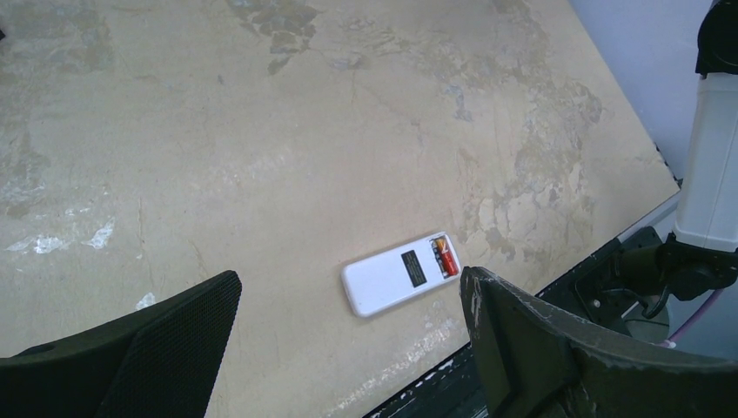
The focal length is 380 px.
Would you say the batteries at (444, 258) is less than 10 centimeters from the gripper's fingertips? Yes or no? No
